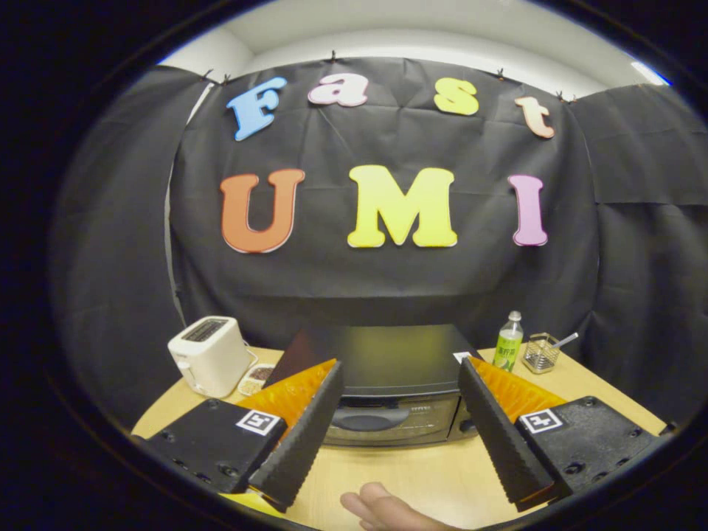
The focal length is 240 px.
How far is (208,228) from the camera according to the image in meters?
0.71

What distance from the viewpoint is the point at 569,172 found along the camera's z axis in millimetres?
624

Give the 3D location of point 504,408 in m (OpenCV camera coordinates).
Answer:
(0.058, 0.070, 0.065)

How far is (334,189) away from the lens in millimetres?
723

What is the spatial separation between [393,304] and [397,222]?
0.29 meters

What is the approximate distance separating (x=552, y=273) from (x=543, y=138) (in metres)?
0.71

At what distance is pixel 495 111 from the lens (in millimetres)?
674

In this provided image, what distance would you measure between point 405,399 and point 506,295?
0.65 meters

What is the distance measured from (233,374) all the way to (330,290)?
15.85 inches

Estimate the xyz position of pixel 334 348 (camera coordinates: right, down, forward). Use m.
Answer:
(-0.038, 0.158, 0.377)

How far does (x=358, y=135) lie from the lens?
2.355ft

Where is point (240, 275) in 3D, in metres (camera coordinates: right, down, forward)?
(-0.377, 0.035, 0.717)

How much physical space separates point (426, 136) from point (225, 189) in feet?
2.47

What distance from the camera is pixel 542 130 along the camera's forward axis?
24.70 inches

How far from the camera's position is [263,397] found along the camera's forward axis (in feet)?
0.30

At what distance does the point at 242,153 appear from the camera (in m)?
0.72

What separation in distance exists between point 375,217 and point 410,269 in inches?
8.35

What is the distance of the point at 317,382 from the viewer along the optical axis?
4.50 inches
